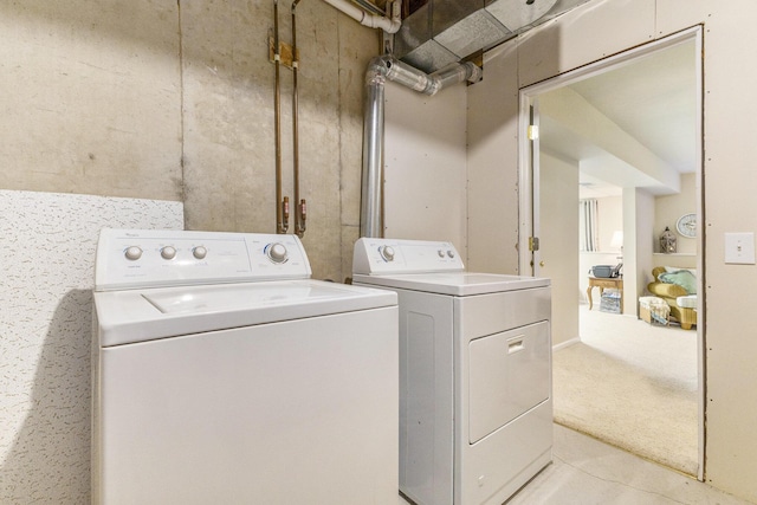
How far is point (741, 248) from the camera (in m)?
1.413
